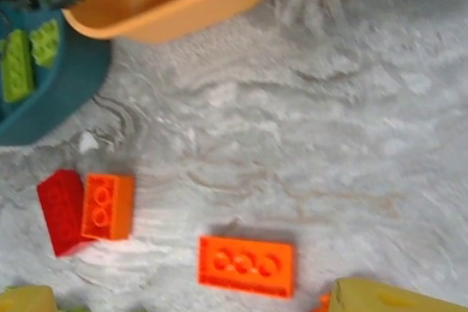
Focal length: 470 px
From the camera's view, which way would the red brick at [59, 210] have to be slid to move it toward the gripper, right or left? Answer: right
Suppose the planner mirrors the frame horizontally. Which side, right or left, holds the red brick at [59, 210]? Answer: right
